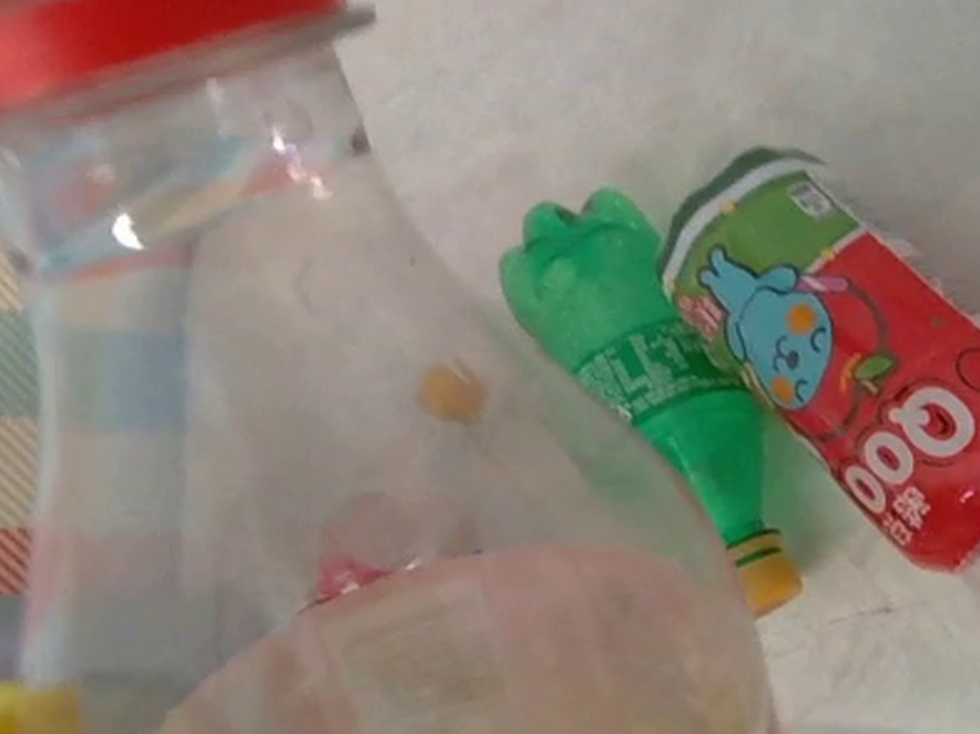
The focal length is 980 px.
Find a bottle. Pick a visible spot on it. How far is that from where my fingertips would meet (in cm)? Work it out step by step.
Where the fingertips would meet: pixel (558, 727), depth ~ 9.3 cm
Bottle: pixel (580, 282), depth ~ 34.5 cm
Ahead = object depth - fingertip depth = 34.5 - 9.3 = 25.2 cm
Right of the fingertips ~ 1.2 cm
Down from the fingertips ~ -6.2 cm
Distance = sqrt(ahead**2 + right**2 + down**2) = sqrt(25.2**2 + 1.2**2 + (-6.2)**2) = 26.0 cm
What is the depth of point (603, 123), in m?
0.422
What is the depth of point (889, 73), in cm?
31.8
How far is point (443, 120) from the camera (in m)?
0.518
